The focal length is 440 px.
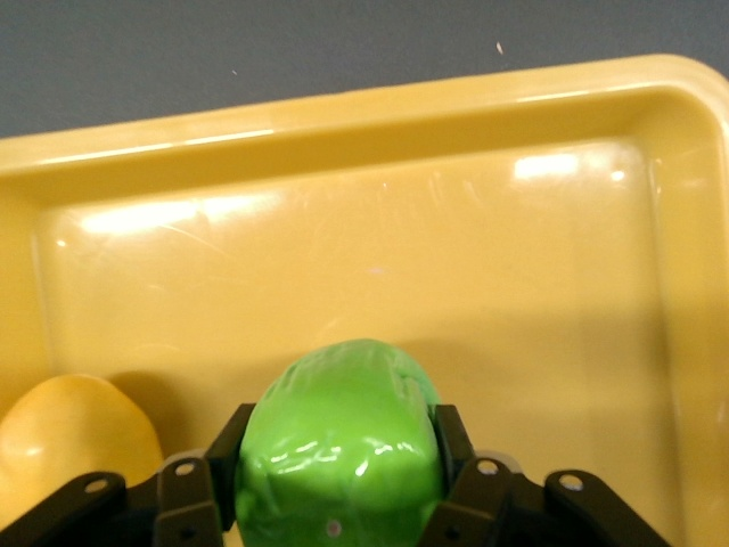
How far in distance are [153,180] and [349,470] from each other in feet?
0.48

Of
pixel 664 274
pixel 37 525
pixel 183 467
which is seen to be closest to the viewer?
pixel 37 525

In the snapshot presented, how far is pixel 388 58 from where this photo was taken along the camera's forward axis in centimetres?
19.9

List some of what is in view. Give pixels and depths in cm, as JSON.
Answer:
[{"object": "green apple", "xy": [340, 446], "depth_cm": 11.7}, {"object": "tray floor", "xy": [376, 252], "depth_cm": 20.0}]

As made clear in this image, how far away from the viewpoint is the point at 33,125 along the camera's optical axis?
201 mm

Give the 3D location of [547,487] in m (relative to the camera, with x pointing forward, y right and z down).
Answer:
(0.109, 0.045, 0.053)

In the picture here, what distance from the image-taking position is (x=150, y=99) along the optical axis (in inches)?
7.89

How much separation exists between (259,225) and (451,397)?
11.8 cm

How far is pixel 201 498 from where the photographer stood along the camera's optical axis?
3.84 inches

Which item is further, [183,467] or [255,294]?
[255,294]

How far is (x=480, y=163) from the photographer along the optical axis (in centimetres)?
19.8

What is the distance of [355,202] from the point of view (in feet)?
0.65

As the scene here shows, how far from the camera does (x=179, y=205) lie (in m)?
0.20

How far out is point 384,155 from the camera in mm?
191

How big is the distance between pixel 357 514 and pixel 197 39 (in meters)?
0.20

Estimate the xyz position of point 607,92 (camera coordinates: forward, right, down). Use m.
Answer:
(0.170, 0.094, -0.071)

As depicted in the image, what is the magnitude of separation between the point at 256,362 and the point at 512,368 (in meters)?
0.12

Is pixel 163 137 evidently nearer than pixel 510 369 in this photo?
Yes
